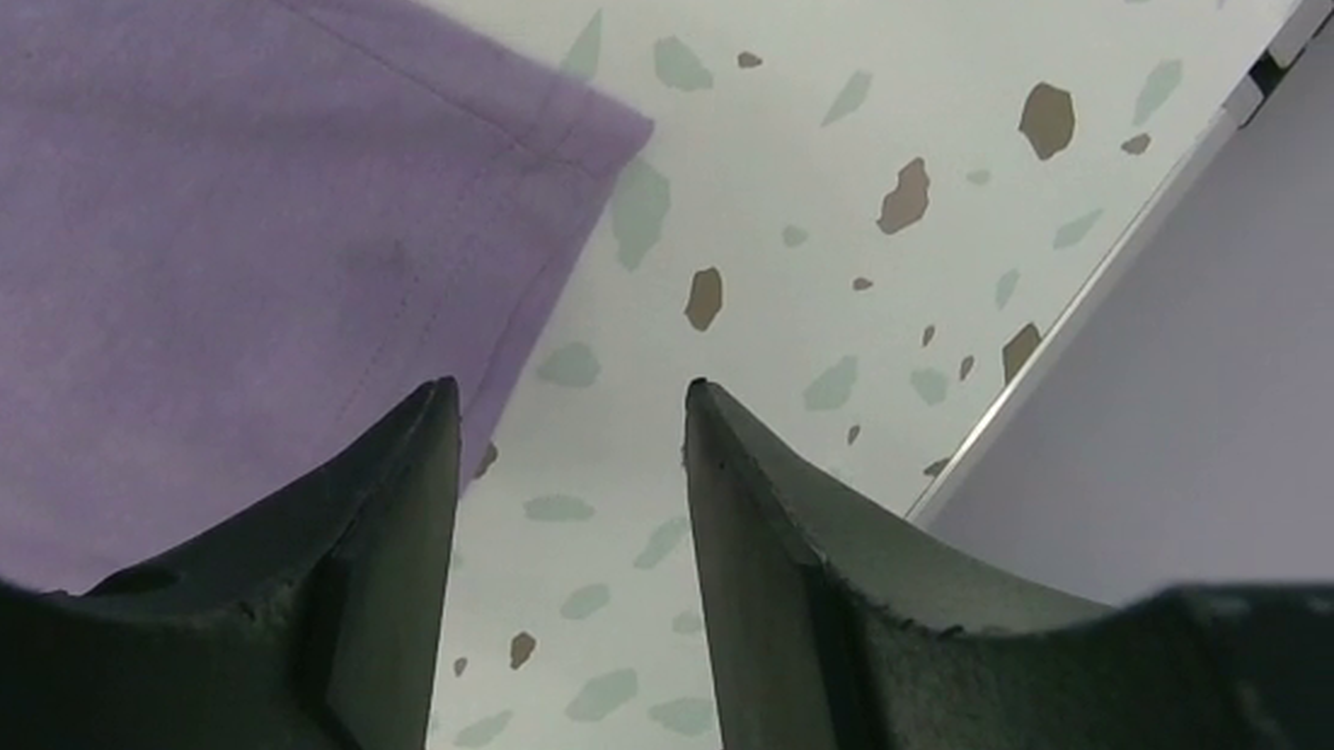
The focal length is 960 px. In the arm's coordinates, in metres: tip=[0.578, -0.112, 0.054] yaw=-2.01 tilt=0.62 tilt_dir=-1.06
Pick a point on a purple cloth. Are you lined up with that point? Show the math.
Purple cloth: pixel (153, 194)
Where the gripper would land if lowered vertically: (496, 309)
Offset right in the picture ~ -0.056 m
Offset up in the picture ~ 0.029 m
Picture right, in the arm's axes = (cos(yaw), sin(yaw)) = (cos(-2.01), sin(-2.01)) = (-0.425, -0.905)
Picture up, in the arm's axes = (-sin(yaw), cos(yaw)) = (0.905, -0.425)
Move = offset right * picture right + offset up * picture up = -0.056 * (-0.425, -0.905) + 0.029 * (0.905, -0.425) = (0.050, 0.038) m
Target = tip + move = (0.578, -0.112) + (0.050, 0.038) = (0.628, -0.074) m
Length of the move = sqrt(0.050**2 + 0.038**2) = 0.063 m
Lined up (within 0.02 m)? 0.063 >= 0.02, so no
